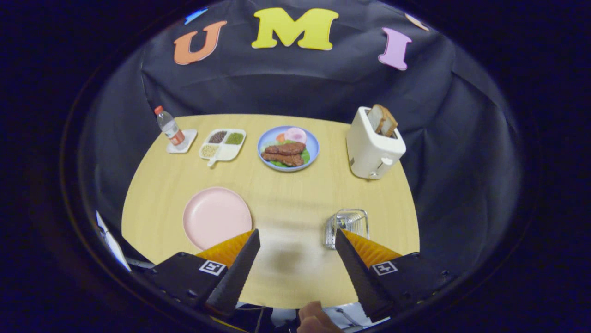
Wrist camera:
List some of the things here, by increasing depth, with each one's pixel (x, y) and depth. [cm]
- pink plate: [214, 215], 33.2 cm
- metal wire rack: [355, 221], 35.7 cm
- white toaster: [371, 154], 36.4 cm
- cooked meat: [296, 160], 43.4 cm
- white divided dish: [224, 151], 45.6 cm
- cooked meat: [297, 148], 45.9 cm
- white divided dish: [189, 134], 49.2 cm
- blue bowl: [312, 144], 50.6 cm

